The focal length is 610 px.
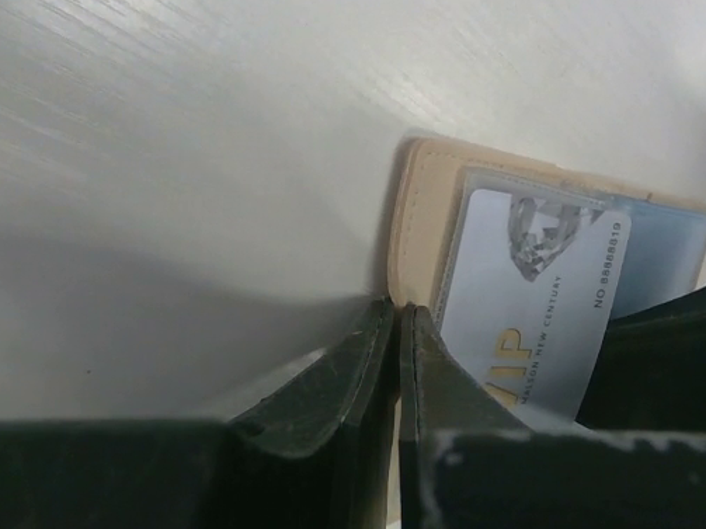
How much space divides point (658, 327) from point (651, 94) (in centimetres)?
7.5

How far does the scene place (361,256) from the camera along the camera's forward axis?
0.146 metres

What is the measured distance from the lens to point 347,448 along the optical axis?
0.225 ft

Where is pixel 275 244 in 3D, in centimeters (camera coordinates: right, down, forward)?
(-1.6, -0.4, 13.3)

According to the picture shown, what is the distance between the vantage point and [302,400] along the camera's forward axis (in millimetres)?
88

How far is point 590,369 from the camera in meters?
0.181

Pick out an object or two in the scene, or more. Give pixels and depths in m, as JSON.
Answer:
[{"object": "tan card holder", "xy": [420, 219], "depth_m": 0.146}]

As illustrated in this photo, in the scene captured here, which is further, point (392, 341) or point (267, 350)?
point (267, 350)

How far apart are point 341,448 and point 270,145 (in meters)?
0.074

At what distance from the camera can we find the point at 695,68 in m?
0.193

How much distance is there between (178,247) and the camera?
123 mm

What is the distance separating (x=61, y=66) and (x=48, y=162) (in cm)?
1.6

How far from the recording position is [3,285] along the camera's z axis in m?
0.109

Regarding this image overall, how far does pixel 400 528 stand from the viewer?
0.176ft

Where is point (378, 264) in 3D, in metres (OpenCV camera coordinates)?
(0.007, 0.000, 0.149)

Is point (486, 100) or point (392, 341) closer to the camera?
point (392, 341)

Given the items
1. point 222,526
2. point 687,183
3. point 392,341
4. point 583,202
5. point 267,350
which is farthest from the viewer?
point 687,183
